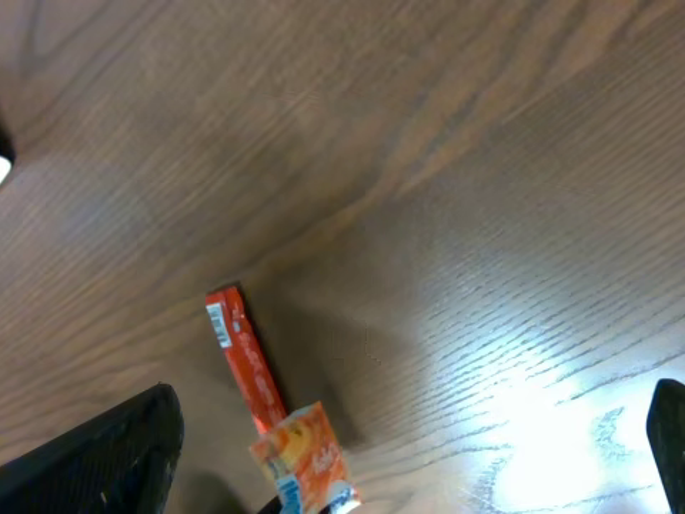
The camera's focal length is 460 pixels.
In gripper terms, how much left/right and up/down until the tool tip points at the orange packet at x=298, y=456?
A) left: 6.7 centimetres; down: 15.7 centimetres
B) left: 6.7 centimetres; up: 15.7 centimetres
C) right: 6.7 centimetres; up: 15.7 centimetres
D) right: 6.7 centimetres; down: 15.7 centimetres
A

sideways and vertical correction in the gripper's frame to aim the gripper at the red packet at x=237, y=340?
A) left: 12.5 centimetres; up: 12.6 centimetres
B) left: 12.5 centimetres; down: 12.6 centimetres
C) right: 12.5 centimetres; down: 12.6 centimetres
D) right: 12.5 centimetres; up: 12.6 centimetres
B

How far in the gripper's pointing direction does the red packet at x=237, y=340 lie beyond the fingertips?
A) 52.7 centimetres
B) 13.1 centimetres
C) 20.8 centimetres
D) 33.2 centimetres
C

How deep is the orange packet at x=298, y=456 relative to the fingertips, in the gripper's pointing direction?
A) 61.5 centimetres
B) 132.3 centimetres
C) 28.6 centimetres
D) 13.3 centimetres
D

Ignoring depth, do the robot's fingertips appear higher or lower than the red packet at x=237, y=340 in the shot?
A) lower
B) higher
A

